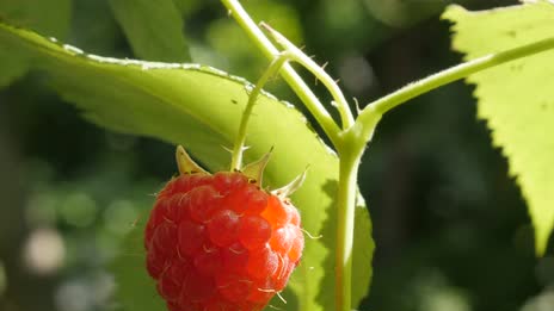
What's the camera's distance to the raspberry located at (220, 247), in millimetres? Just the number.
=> 166
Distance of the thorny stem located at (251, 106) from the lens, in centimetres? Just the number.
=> 15.9
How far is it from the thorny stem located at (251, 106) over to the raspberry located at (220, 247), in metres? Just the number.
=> 0.016
